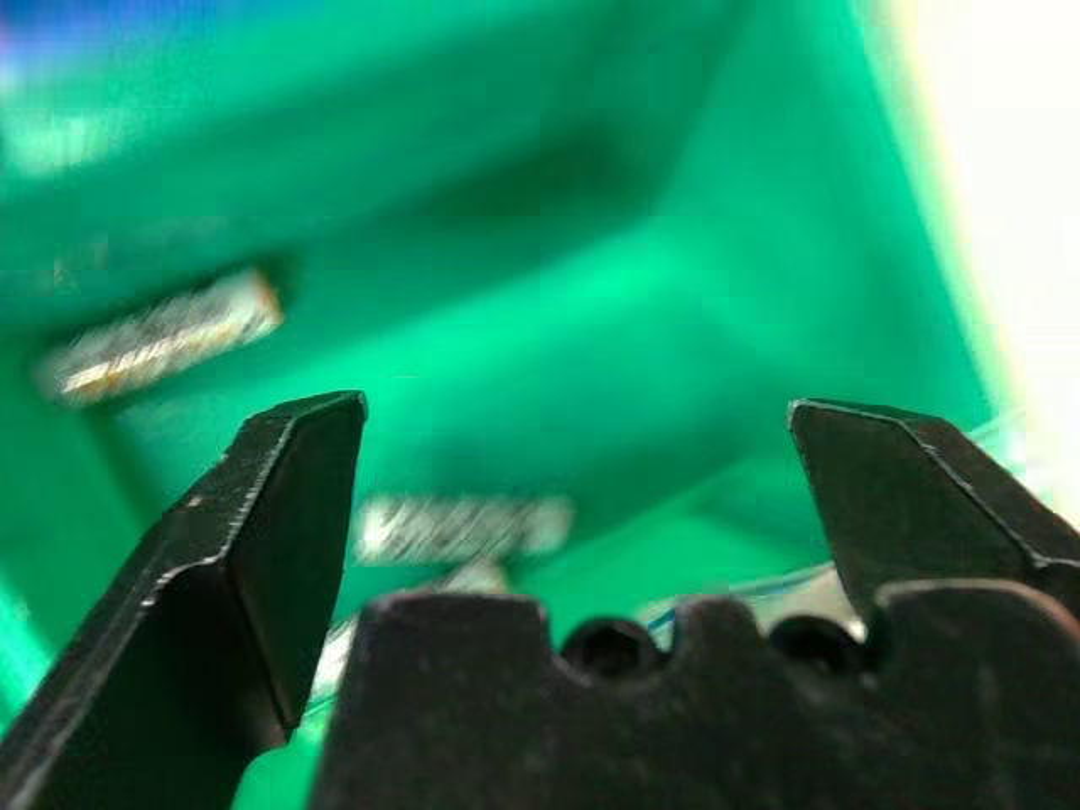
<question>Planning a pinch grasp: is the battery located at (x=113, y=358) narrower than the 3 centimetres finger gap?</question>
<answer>Yes</answer>
